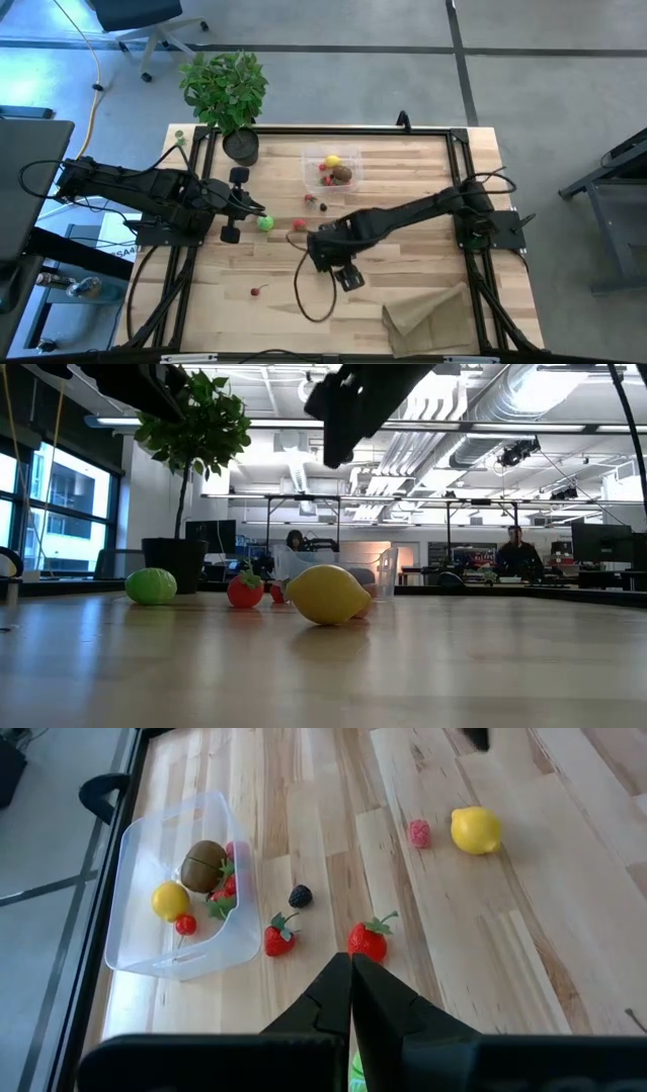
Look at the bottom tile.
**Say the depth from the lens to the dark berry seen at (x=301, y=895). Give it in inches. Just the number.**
14

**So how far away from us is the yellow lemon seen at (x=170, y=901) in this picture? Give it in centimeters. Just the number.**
38

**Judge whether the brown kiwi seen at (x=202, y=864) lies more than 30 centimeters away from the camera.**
yes

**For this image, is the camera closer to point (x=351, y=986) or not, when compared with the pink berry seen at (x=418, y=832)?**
yes

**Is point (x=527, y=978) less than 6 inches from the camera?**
no

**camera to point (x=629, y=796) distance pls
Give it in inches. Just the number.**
12

